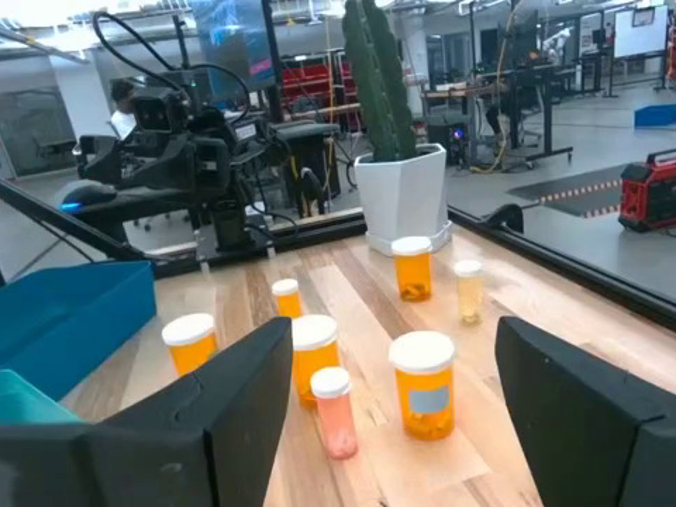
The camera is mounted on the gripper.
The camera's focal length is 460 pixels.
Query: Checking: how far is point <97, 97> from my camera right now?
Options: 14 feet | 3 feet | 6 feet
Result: 14 feet
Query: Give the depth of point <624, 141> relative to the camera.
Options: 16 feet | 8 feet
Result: 16 feet
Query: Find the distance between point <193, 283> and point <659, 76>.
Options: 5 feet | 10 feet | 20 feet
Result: 20 feet
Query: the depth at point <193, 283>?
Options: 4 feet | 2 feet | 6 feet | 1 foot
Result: 2 feet
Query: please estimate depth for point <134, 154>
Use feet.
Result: 2 feet
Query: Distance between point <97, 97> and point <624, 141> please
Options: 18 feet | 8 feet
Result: 18 feet
